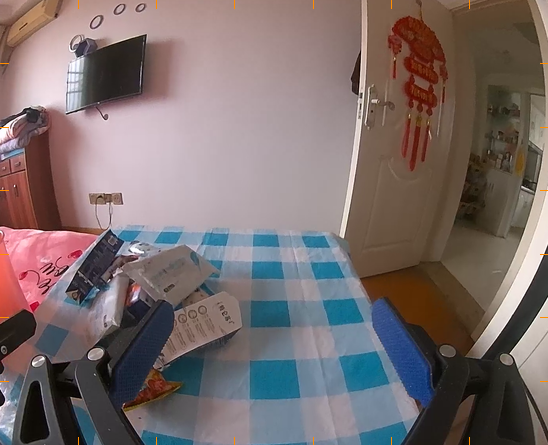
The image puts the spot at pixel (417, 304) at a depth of 123 cm.
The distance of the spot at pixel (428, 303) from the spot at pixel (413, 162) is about 86 cm.
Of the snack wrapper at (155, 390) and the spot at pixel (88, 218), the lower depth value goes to the snack wrapper at (155, 390).
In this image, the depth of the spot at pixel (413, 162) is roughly 115 cm.
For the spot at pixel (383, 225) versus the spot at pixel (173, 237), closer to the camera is the spot at pixel (173, 237).
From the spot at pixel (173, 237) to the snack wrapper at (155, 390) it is 38 cm.
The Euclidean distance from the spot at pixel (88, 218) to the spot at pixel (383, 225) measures 219 cm.
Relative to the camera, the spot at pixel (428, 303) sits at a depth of 123 cm.
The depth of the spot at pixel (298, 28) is 110 cm.
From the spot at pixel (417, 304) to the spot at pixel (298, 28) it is 181 cm.
